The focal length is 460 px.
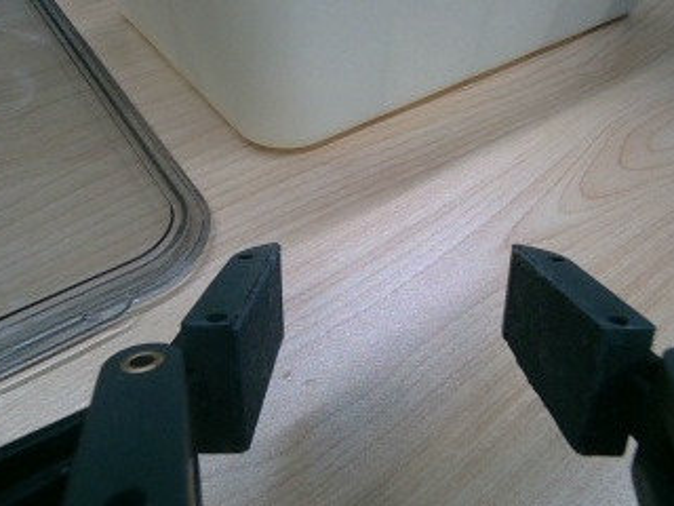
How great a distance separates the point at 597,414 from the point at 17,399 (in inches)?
5.33

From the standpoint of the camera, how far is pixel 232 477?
4.35 inches

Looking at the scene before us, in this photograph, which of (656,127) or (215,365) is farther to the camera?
(656,127)

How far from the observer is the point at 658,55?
10.01 inches

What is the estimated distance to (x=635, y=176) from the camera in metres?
0.185

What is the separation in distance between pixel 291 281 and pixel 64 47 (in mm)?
196

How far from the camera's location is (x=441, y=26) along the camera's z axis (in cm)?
18.4

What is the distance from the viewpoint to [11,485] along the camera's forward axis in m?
0.058

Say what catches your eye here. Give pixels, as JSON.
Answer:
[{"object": "clear rectangular plastic lid", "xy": [20, 190]}]

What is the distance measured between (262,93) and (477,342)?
0.114 metres

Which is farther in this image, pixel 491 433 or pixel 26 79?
pixel 26 79

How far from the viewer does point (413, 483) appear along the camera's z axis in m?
0.110

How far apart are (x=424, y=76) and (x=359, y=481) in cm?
16.4

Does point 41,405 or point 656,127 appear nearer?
point 41,405

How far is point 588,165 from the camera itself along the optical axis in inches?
7.44

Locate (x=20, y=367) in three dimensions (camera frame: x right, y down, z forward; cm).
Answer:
(-8.7, 3.1, 12.7)

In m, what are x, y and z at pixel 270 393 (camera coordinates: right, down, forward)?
(-0.018, 0.038, 0.124)

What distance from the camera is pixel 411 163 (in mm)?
188
